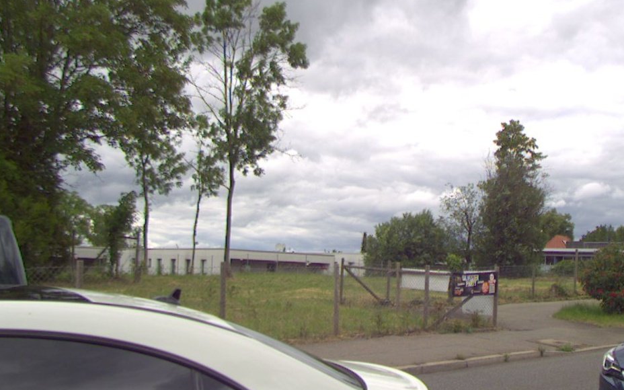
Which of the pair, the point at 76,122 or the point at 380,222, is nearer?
the point at 76,122

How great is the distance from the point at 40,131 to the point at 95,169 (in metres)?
3.41

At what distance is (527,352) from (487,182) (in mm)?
50677

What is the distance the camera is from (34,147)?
26.5 metres

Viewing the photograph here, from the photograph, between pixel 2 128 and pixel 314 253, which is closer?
pixel 2 128

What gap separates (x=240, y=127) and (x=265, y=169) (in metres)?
2.94

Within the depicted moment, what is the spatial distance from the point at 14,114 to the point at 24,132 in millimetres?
721

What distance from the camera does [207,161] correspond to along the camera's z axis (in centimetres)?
4157

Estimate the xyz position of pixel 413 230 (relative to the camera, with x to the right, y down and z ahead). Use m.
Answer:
(8.50, 2.85, 54.72)

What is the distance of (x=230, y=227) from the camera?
110 feet

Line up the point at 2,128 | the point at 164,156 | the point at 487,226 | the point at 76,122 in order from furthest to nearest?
the point at 487,226 > the point at 164,156 > the point at 2,128 > the point at 76,122

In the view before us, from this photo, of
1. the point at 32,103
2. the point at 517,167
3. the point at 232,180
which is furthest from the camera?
the point at 517,167

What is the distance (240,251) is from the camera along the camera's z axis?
200 ft

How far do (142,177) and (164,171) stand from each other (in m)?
1.28

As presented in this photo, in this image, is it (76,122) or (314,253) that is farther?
(314,253)

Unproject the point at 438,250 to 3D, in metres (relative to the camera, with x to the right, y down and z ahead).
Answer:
(10.60, 4.43, 54.89)

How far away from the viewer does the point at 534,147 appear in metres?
64.0

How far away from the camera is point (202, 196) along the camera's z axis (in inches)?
1628

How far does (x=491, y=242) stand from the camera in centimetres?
5834

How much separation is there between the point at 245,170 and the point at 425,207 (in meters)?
27.8

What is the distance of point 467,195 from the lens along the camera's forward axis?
194 ft

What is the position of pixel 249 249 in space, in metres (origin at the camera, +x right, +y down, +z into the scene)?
(-5.64, 4.87, 61.42)

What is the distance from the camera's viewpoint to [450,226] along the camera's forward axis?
59.7 metres
